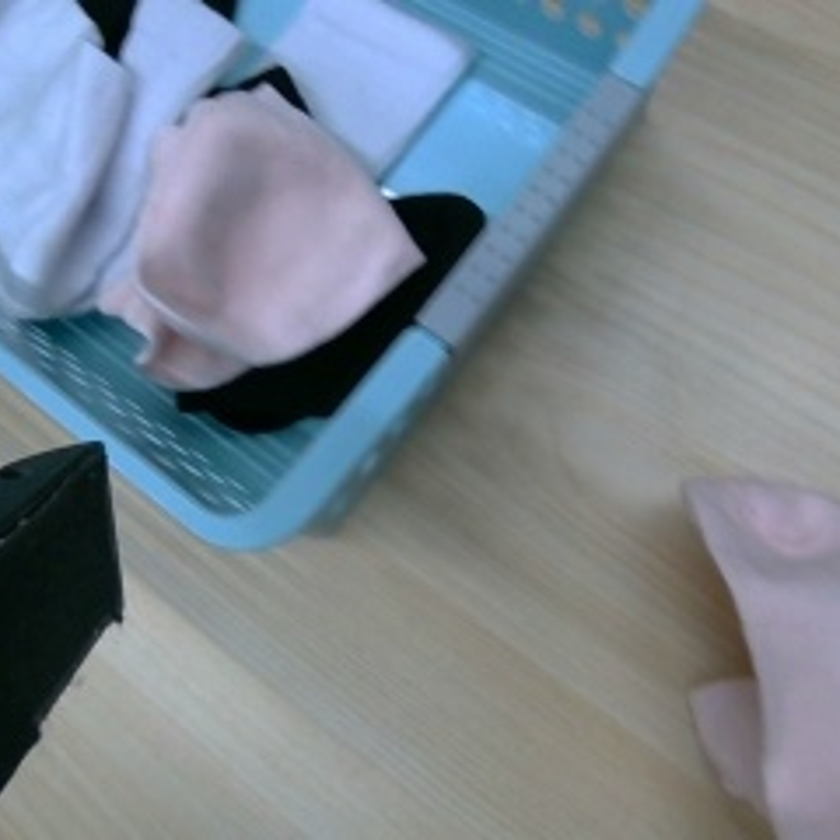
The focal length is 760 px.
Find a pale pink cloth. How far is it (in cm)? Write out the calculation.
Location: (274, 246)
Opposite edges: (133, 326), (346, 155)
Size in the image = √((346 - 133)² + (326 - 155)²) = 273 px
True size ≈ 8.5 cm
Depth = focal length · true size / size in the image = 760 · 8.5 / 273 = 23.7 cm
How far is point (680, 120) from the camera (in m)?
0.27
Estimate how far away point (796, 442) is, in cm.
23.4
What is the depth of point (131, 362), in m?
0.27
